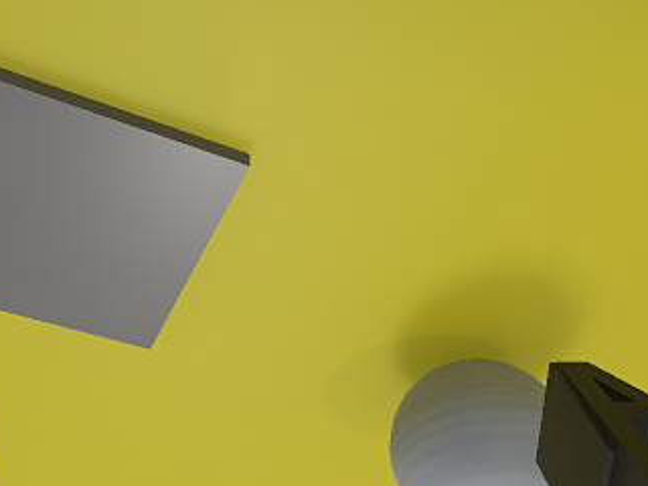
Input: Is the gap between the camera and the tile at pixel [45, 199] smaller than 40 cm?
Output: yes
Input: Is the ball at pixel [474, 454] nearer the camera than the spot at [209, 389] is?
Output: yes
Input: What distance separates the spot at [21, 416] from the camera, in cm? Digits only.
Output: 28.0
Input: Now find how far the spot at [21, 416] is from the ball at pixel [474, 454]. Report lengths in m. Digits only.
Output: 0.169
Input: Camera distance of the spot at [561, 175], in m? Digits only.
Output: 0.208
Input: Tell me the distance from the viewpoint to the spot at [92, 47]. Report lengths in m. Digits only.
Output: 0.172
